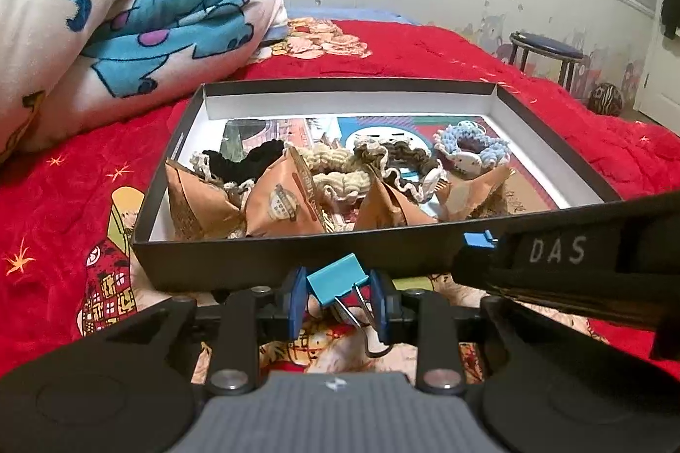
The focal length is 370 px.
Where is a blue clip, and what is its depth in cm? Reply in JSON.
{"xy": [335, 280], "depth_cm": 15.0}
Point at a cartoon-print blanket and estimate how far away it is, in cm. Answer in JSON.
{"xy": [87, 15], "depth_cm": 25.6}
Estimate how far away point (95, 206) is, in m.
0.234
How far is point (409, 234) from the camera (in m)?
0.182
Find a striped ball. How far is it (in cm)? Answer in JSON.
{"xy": [606, 101], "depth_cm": 170.5}
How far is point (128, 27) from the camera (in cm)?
33.6
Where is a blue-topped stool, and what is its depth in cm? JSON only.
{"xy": [552, 48], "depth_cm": 105.4}
